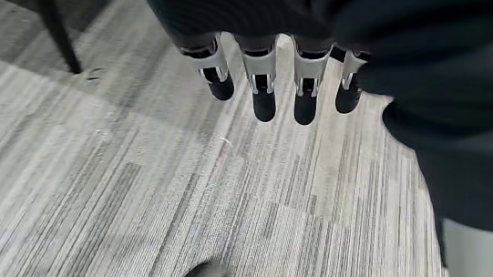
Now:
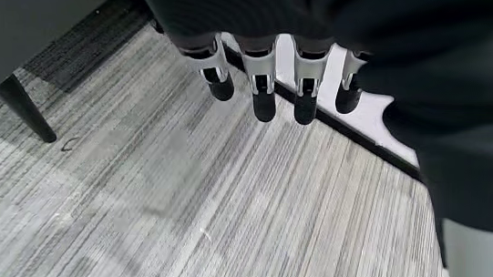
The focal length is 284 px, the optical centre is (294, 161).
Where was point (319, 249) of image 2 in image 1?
[324, 152]
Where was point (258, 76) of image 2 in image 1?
on the gripper
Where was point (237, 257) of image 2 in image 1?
[255, 159]
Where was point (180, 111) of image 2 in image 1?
hidden
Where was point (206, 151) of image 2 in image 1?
hidden
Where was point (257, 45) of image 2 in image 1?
on the gripper
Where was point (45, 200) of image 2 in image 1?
[85, 119]
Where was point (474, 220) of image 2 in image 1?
on the gripper
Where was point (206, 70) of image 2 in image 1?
on the gripper
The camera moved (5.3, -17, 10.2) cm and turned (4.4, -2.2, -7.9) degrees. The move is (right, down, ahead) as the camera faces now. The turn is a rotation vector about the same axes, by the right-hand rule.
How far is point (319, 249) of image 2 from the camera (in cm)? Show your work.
Same point in image 1: (324, 152)
Lens distortion: small
With the camera's turn undone = (324, 152) rotated by (-4.4, 2.2, 7.9) degrees = (335, 179)
Disparity in y = 179 − 249 = -70 px
Pixels from centre = 179 − 161 = 18 px
Depth = (focal length × move down − pixels from centre × move ahead) / disparity = (284 × (-17) − 18 × 10.2) / (-70) = (-4828 − 183.6) / (-70) = -5011.6 / (-70) = 71.6 cm
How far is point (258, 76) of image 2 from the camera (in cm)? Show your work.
Same point in image 1: it moves with the camera, so can't triangulate
Depth by eye ≈ 16.2 cm
